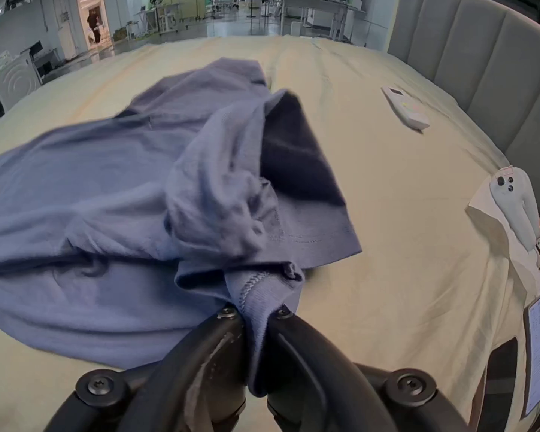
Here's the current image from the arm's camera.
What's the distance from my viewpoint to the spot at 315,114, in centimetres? 24.6 cm.
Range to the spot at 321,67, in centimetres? 36.7 cm.
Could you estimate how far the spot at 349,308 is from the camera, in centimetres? 12.5 cm.
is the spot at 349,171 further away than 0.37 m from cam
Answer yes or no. No.
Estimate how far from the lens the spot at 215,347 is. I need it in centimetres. 6.7 cm.
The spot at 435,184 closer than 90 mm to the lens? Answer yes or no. No.
